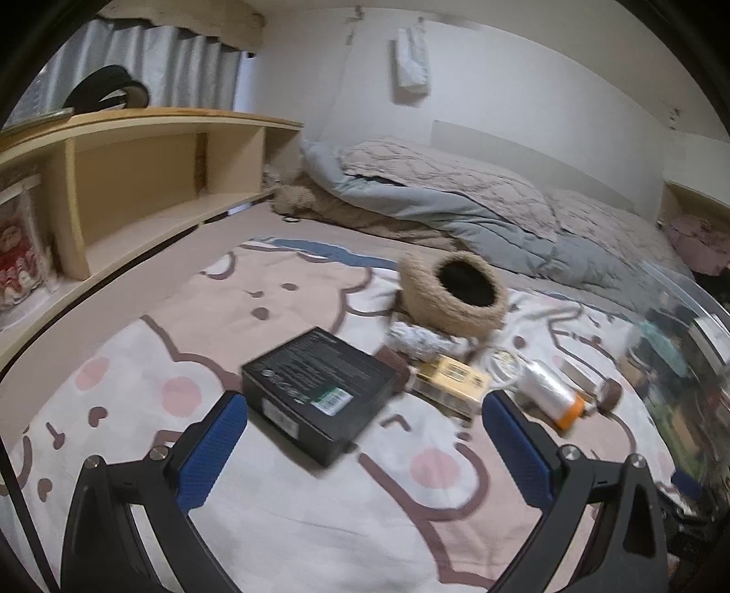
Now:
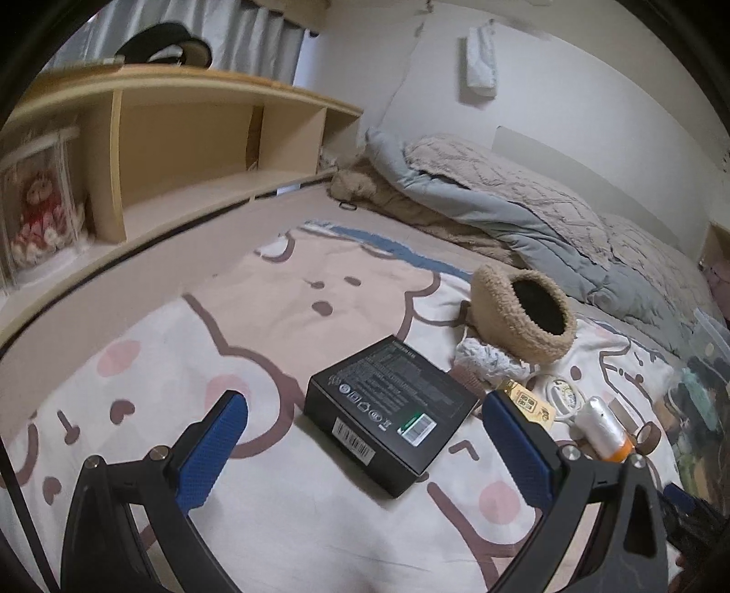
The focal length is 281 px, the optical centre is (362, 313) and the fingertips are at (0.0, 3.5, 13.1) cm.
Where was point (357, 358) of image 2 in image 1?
[281, 348]
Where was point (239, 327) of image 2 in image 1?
[188, 337]
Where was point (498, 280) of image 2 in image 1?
[416, 264]
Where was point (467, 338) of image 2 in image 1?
[395, 322]
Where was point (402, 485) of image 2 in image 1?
[330, 455]
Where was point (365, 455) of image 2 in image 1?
[292, 430]
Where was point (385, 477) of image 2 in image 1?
[311, 447]
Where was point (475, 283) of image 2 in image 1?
[400, 271]
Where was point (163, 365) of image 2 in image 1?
[128, 375]
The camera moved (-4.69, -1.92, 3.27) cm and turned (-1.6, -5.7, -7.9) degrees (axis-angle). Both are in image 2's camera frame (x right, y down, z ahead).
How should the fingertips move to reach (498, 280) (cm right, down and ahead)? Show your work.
Match in image 1: (416, 264)
Lens distortion: too large to triangulate
Estimated depth: about 29.0 cm
Right of the camera: about 15.4 cm
Down from the camera: about -3.7 cm
From the fingertips = (right, down, depth) - fingertips = (15.4, -3.7, 29.0) - (0.0, 3.5, 13.1) = (15.4, -7.2, 15.9) cm
Would closing now pinch that exact spot? no
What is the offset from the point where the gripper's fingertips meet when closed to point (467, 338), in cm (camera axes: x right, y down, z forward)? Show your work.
Match in image 1: (395, 322)
Lens distortion: too large to triangulate
Estimated depth: about 30.3 cm
Right of the camera: about 12.0 cm
Down from the camera: about 2.9 cm
From the fingertips = (right, down, depth) - fingertips = (12.0, 2.9, 30.3) - (0.0, 3.5, 13.1) = (12.0, -0.6, 17.2) cm
Would closing now pinch that exact spot? no
